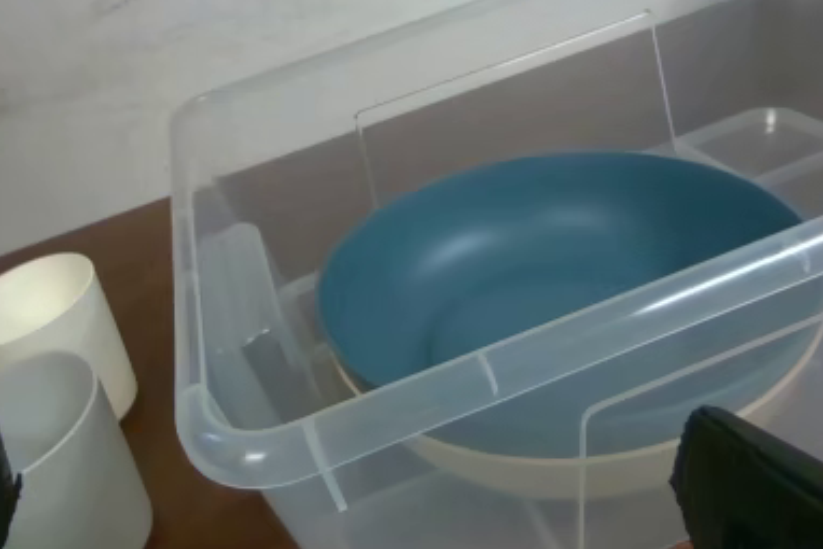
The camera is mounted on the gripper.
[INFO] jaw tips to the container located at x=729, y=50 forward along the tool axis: 36.9 centimeters
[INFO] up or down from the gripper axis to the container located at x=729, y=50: down
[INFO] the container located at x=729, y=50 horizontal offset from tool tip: 24.0 centimeters right
